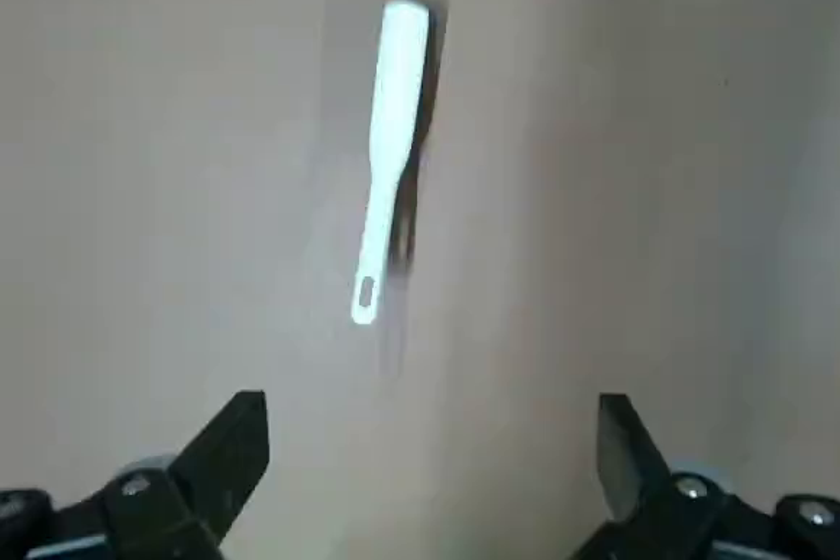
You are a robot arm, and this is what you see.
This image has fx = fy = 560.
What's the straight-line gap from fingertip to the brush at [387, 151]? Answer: 0.35m
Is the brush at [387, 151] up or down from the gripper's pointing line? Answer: up
